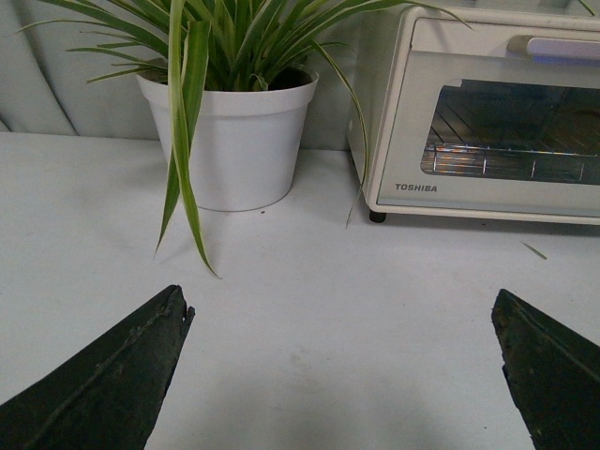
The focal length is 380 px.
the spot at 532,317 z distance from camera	3.3 in
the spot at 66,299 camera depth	11.1 in
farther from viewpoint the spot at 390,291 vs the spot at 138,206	the spot at 138,206
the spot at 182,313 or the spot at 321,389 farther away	the spot at 321,389
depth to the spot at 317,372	9.6 in
